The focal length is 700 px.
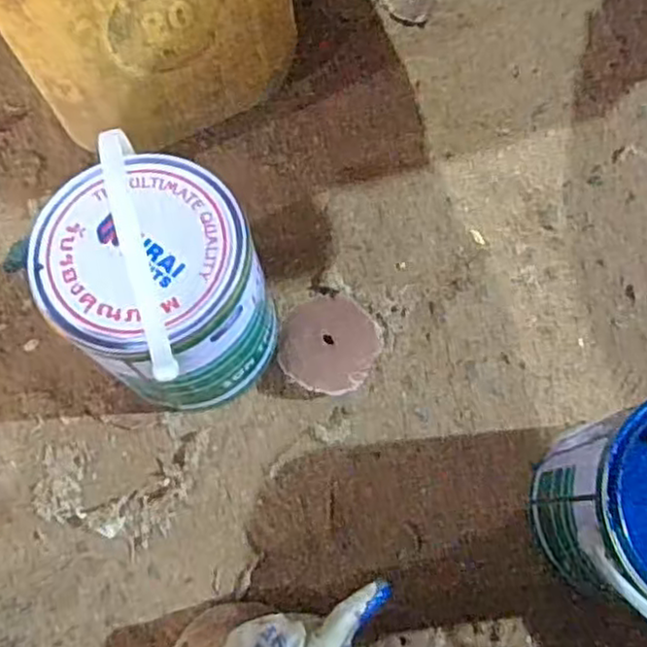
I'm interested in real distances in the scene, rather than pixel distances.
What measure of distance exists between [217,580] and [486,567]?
244 mm

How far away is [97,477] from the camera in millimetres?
665

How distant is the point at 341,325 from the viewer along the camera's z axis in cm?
69.1

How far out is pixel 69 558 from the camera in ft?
2.119

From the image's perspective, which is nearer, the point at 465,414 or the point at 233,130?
the point at 465,414

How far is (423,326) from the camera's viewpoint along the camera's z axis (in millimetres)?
698

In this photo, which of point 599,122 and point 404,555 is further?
point 599,122

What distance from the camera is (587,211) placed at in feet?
2.408

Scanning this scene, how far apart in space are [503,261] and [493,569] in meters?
0.301

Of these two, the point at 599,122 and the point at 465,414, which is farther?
the point at 599,122

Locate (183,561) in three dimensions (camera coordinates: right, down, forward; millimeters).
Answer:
(-126, 216, 643)

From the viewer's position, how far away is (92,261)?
524mm

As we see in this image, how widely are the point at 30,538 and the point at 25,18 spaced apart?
17.48 inches

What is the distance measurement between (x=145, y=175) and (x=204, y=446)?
26.4cm

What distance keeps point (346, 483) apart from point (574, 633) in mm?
239

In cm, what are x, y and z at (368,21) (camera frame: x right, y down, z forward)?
(5.4, -35.3, 81.9)

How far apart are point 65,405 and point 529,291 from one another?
472 mm

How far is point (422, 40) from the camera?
814 millimetres

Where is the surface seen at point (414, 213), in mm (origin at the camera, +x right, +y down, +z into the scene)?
(98, -117, 743)

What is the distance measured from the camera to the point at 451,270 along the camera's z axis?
0.717 meters

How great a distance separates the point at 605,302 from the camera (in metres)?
0.703
